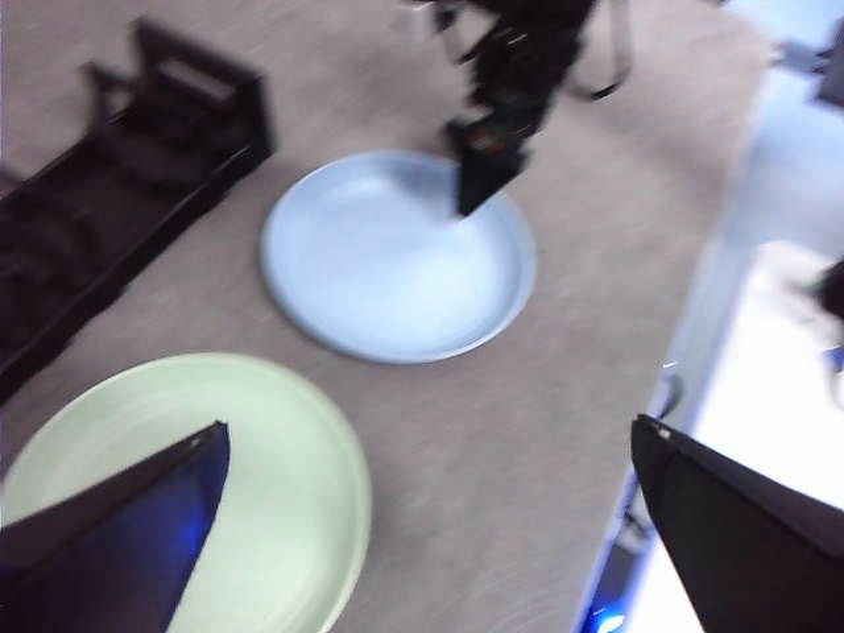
Answer down or up: on screen, which way is the green plate seen at (280,563) from the blue plate seen at (373,264)? Answer: down
Is the width of the blue plate seen at (373,264) larger than 300 millimeters? Write 1 for yes and 0 for no. Answer: 0
